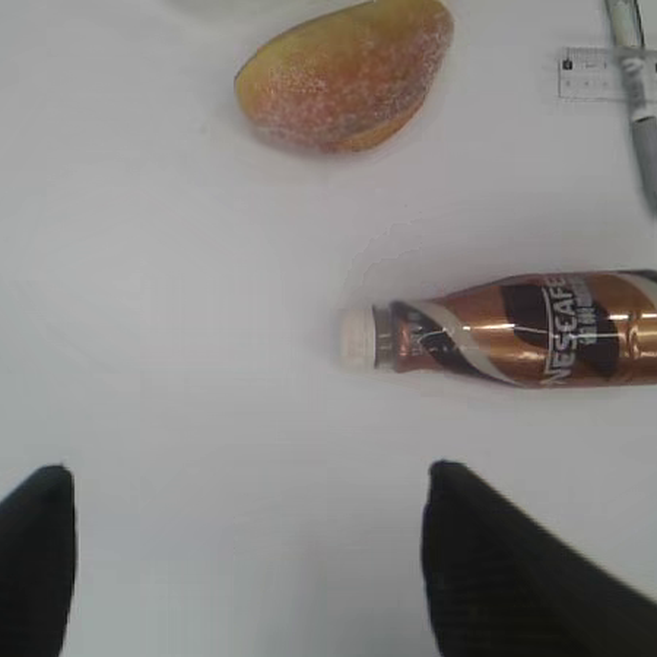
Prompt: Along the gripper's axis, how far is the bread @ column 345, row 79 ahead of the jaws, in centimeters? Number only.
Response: 26.2

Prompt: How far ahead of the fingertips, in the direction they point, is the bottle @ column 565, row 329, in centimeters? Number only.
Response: 21.6

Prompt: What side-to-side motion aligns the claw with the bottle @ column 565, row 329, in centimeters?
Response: 15.1 right

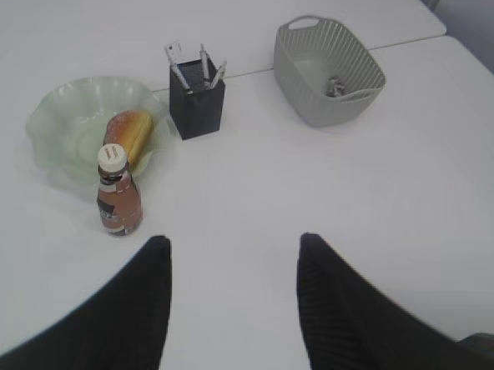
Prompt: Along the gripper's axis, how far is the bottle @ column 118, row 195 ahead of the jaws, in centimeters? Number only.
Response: 36.4

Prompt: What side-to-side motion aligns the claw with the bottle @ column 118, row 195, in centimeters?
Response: 14.1 left

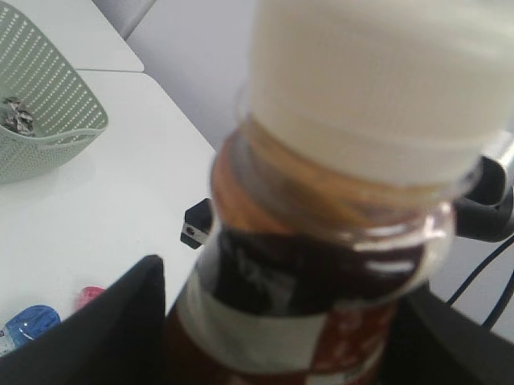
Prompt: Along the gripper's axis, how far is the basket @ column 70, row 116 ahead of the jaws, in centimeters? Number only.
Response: 38.0

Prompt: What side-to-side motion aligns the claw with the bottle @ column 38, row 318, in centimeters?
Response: 19.3 left

